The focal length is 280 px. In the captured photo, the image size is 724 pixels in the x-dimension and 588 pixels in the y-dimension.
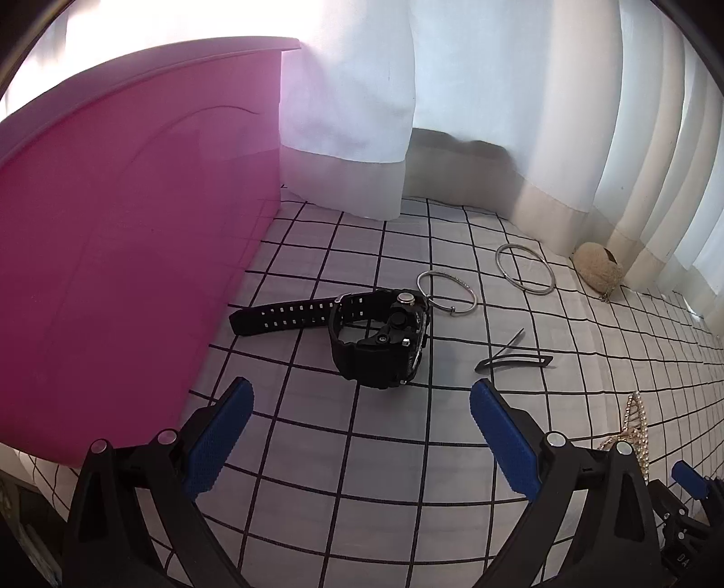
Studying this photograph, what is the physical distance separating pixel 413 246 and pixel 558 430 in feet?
0.673

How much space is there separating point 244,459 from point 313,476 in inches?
1.69

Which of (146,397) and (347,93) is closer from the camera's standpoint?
(146,397)

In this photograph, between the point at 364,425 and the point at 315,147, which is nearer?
the point at 364,425

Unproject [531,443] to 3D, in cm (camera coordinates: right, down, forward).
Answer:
(5.0, 4.2, 6.3)

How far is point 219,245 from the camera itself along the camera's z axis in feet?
0.557

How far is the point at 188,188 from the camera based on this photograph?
115 mm

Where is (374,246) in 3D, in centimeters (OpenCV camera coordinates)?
(1.1, -5.3, 25.6)

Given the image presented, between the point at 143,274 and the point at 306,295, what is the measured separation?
131 mm

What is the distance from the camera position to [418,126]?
258 millimetres

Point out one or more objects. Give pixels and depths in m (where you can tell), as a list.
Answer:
- black wristwatch [380, 337]: 0.141 m
- black hair clip [516, 360]: 0.184 m
- pink box [113, 235]
- small silver bangle [446, 290]
- larger silver bangle [525, 269]

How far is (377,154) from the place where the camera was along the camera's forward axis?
0.749 ft

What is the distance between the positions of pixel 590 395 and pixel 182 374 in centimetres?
30.7

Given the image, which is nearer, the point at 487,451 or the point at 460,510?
the point at 460,510

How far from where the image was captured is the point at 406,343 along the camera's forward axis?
0.455 feet

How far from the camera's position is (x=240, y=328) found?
0.608 ft

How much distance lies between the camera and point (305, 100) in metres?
0.202

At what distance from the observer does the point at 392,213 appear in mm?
282
